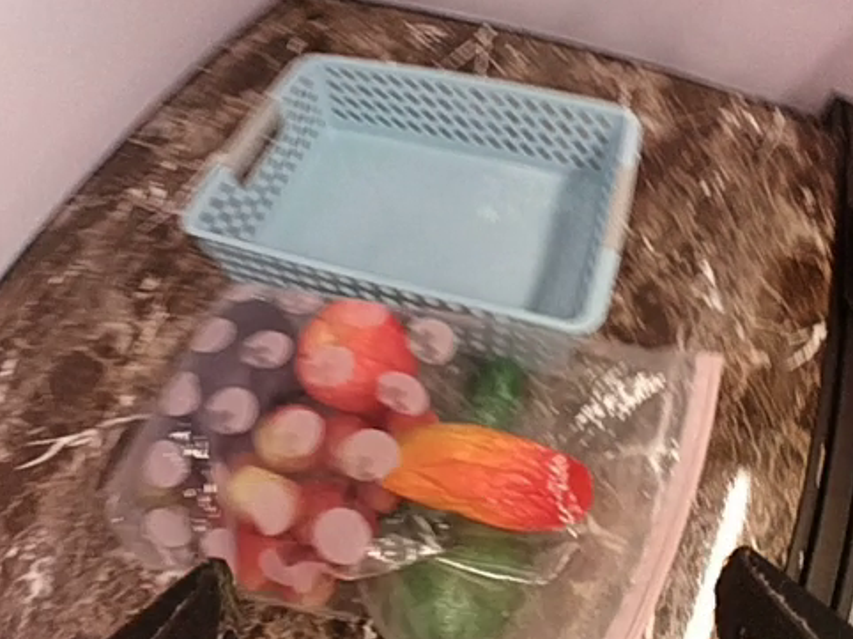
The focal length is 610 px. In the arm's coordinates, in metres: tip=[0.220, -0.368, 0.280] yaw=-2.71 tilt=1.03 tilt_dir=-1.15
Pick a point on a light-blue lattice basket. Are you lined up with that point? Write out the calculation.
Light-blue lattice basket: pixel (404, 188)
Going straight down, the gripper lands at: (474, 629)
Error right in the picture ≈ -0.055 m
Error up in the picture ≈ 0.348 m
Picture right, in the arm's axes = (cos(yaw), sin(yaw)) = (cos(-2.71), sin(-2.71)) = (-0.908, -0.418)
Picture up, in the arm's axes = (-sin(yaw), cos(yaw)) = (0.418, -0.908)
Move = error right × picture right + error up × picture up = -0.055 × (-0.908, -0.418) + 0.348 × (0.418, -0.908) = (0.195, -0.293) m
Goal = tip + move = (0.220, -0.368) + (0.195, -0.293) = (0.415, -0.661) m
Length of the move = √(0.195² + (-0.293)²) = 0.352 m
Lined up (within 0.02 m)? 0.352 ≥ 0.02, so no
